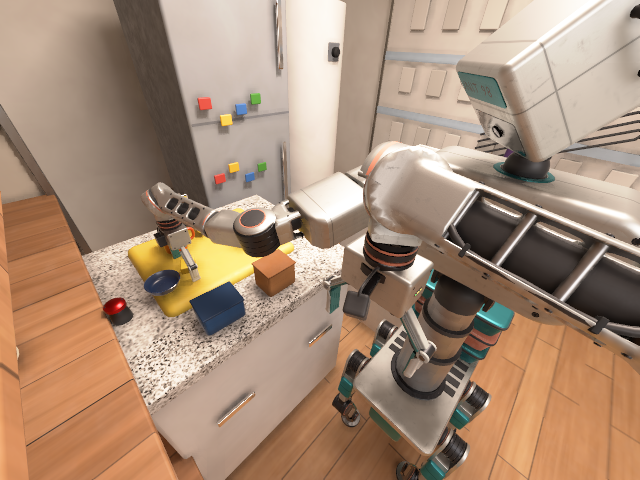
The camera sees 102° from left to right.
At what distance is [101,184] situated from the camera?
5.947 feet

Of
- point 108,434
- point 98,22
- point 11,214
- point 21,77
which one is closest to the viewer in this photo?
point 108,434

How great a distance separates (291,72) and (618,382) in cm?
275.5

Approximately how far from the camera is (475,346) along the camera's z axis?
36.91 inches

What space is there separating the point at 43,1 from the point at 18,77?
403 millimetres

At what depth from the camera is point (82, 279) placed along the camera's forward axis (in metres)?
0.817

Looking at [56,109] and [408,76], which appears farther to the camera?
[408,76]

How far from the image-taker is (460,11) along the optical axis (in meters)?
1.763

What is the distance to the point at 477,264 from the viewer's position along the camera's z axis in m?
0.207

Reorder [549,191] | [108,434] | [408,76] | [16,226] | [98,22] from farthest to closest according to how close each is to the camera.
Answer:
[408,76] > [98,22] > [16,226] > [108,434] > [549,191]

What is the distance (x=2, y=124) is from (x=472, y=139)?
8.836ft

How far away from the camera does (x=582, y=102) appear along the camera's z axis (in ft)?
1.148

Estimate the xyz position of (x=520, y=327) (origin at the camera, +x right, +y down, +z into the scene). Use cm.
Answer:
(140.9, 61.5, 181.7)

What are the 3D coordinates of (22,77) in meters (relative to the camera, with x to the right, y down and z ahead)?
(-1.578, -0.862, 1.371)

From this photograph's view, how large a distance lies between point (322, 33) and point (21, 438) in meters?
1.988

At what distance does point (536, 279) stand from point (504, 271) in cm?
2.4

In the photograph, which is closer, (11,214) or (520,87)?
(520,87)

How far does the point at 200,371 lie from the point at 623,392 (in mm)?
2277

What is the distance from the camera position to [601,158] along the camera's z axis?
62.37 inches

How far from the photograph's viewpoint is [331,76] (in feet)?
5.743

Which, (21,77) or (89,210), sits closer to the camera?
(21,77)

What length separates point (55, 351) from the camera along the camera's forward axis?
2.061 ft

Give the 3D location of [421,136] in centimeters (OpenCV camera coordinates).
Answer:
(89.4, -91.2, 227.8)
